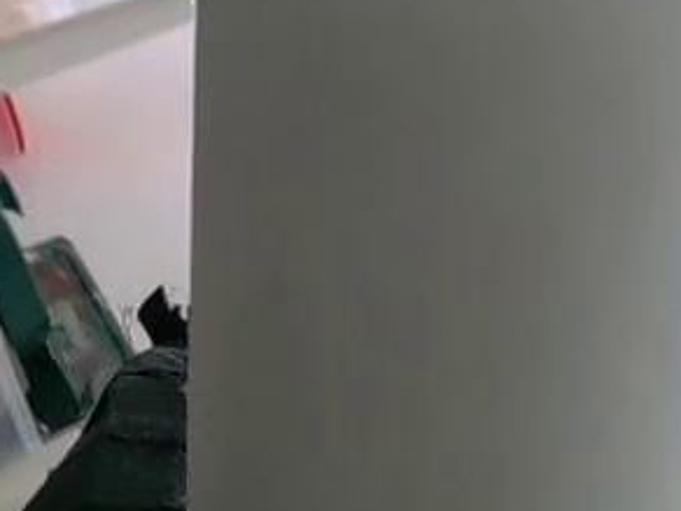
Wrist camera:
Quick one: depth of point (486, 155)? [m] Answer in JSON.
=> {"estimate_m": 0.055}
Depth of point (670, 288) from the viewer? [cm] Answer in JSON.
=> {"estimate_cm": 5.8}
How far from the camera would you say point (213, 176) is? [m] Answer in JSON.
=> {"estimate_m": 0.061}
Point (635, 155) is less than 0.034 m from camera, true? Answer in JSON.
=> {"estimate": false}
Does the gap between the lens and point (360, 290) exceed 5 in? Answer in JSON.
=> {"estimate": false}
